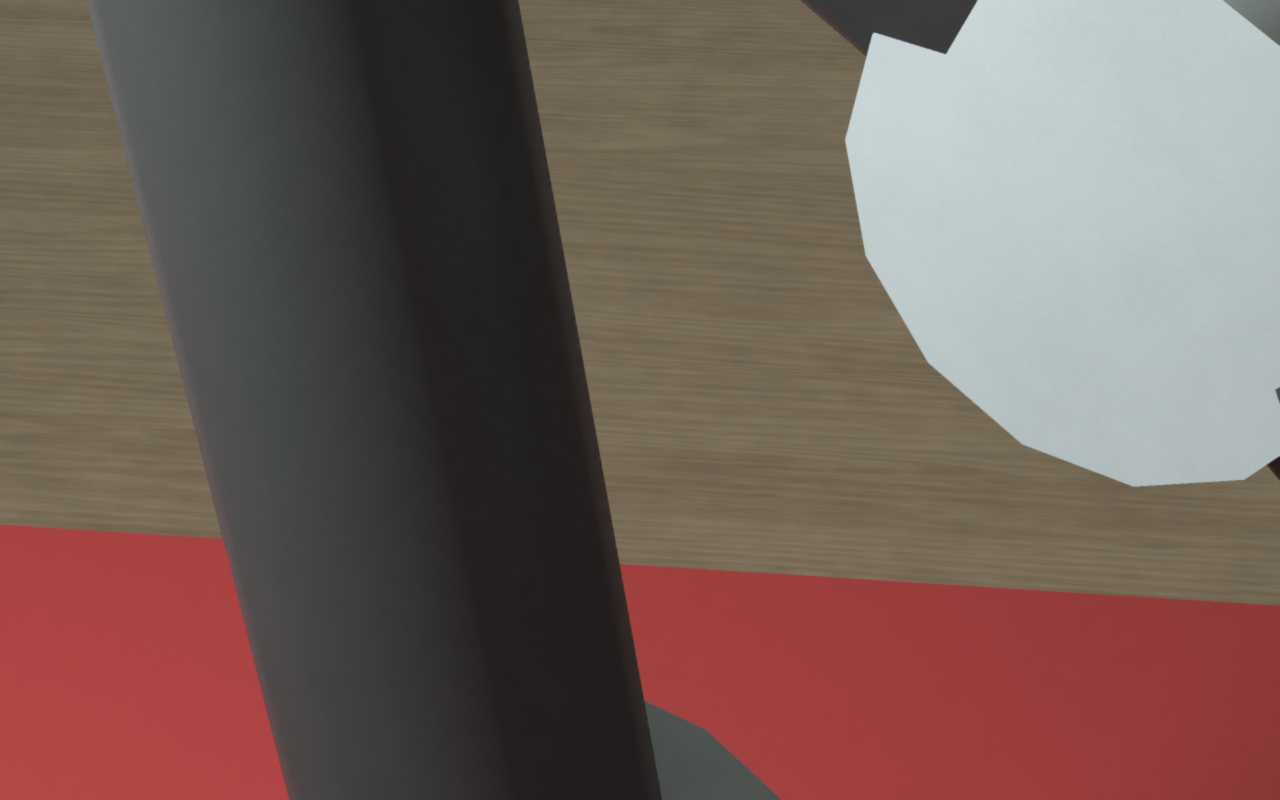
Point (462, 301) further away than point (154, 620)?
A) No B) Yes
A) No
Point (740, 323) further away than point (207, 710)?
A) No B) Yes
B) Yes
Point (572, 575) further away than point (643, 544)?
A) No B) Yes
A) No
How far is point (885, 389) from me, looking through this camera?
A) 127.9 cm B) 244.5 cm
B) 244.5 cm
